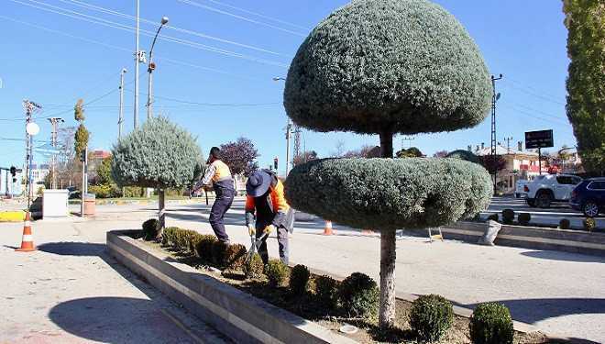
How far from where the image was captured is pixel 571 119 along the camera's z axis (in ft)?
106

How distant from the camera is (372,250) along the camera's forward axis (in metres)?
10.4

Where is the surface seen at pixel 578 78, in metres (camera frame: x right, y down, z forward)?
(15.44, -5.22, 25.16)

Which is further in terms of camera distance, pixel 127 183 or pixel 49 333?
pixel 127 183

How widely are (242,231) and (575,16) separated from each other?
16138 millimetres

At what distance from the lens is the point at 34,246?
11336 mm

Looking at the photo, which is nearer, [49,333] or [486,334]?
[486,334]

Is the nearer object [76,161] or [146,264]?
[146,264]

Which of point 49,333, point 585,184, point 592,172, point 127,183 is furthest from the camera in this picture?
point 592,172

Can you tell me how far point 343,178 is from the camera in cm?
307

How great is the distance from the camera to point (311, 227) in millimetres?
15539

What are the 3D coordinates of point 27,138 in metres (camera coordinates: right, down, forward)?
(-22.54, -2.78, 36.84)

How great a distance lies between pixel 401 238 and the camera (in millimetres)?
12367

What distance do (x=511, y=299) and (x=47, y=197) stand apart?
17.7m

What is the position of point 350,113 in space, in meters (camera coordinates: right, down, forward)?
(0.36, -0.44, 3.36)

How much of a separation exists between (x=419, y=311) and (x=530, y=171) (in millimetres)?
81647

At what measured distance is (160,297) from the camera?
20.9 feet

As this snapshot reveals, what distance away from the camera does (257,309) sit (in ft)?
13.3

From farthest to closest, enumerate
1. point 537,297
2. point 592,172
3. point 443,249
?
1. point 592,172
2. point 443,249
3. point 537,297

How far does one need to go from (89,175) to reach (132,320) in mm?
51263

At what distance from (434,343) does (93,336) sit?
11.6 ft

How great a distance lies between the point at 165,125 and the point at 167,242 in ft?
7.38

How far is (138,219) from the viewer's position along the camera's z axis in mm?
19422
